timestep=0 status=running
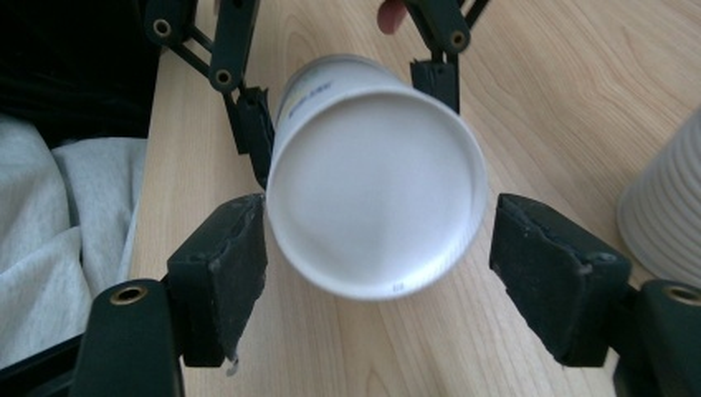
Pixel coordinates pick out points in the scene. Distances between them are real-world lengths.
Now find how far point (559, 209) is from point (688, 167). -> roughly 0.06m
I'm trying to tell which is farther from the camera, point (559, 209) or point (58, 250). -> point (58, 250)
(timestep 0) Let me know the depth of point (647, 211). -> roughly 0.16m
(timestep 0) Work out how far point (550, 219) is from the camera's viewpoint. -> roughly 0.08m
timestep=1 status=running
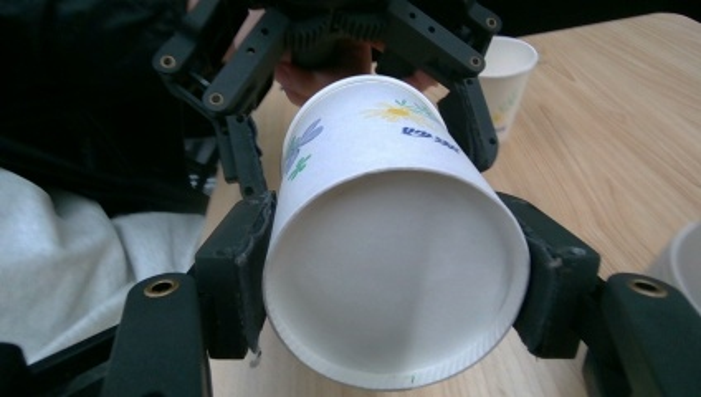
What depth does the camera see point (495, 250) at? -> roughly 0.07m
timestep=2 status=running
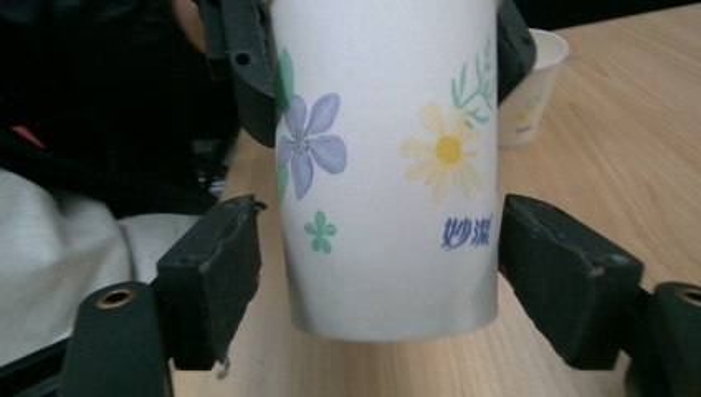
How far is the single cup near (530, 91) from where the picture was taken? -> roughly 0.28m
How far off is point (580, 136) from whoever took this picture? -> roughly 0.31m
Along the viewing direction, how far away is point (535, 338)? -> roughly 0.20m
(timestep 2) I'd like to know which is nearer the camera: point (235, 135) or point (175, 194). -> point (175, 194)
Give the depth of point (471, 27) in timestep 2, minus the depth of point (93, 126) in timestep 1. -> -0.22m
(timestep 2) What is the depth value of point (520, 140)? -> roughly 0.31m
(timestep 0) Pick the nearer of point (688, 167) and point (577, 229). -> point (577, 229)
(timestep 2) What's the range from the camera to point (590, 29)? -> roughly 0.44m
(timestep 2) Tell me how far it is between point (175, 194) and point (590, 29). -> roughly 0.52m
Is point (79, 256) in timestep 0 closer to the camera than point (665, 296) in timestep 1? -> nope
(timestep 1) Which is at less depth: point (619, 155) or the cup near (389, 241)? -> the cup near (389, 241)
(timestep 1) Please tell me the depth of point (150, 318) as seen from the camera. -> roughly 0.06m
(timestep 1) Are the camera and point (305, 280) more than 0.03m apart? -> yep
